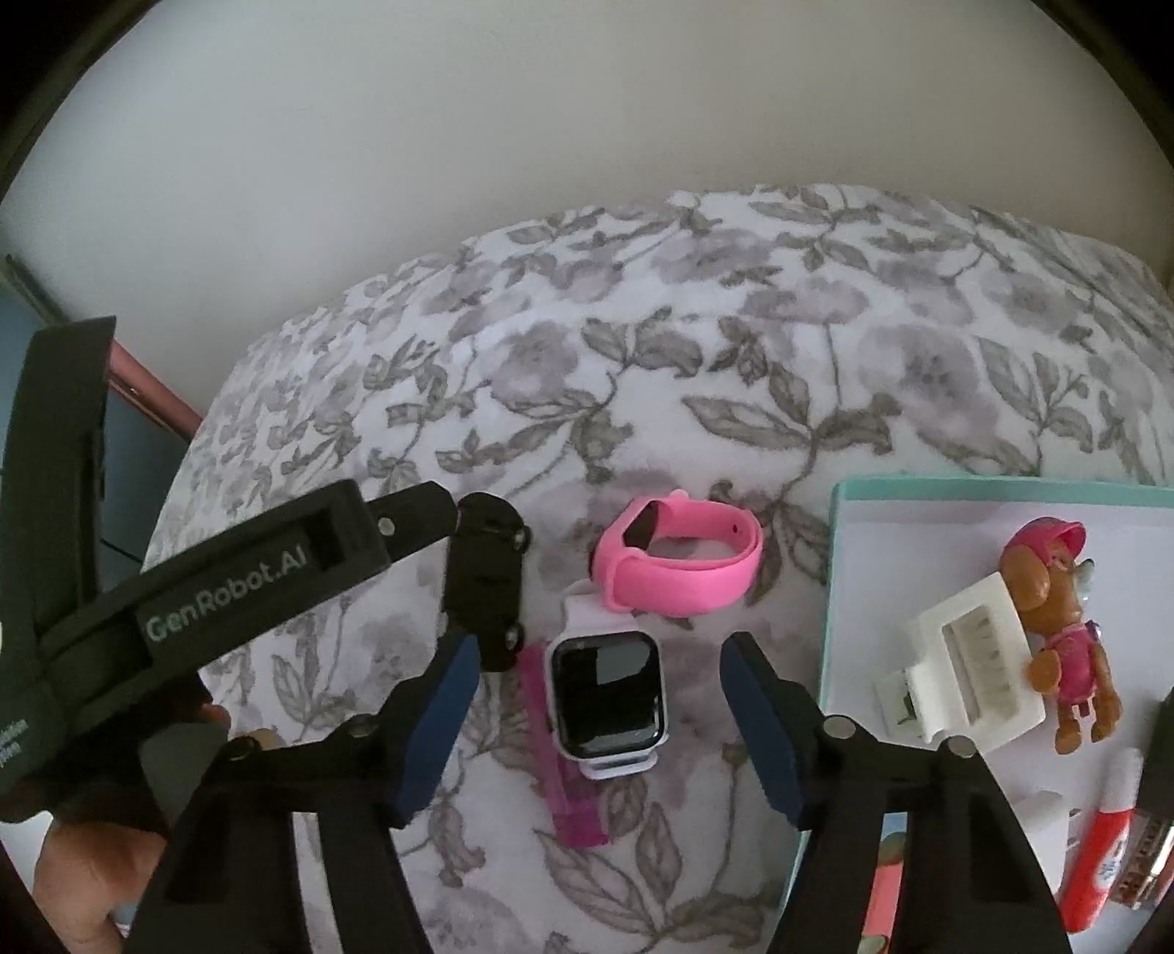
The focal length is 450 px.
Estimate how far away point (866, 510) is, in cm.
14.2
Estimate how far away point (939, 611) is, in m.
0.11
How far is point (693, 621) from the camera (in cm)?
16.2
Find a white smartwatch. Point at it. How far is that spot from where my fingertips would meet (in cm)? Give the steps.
Where the fingertips would meet: pixel (598, 642), depth ≈ 12.9 cm
White smartwatch: pixel (605, 671), depth ≈ 12.4 cm
Forward = object depth - fingertip depth = 12.4 - 12.9 = -0.5 cm
Right of the fingertips ≈ 0.2 cm
Down from the fingertips ≈ 0.7 cm
Straight-line distance = sqrt(forward^2 + right^2 + down^2) = sqrt((-0.5)^2 + 0.2^2 + 0.7^2) = 0.9 cm
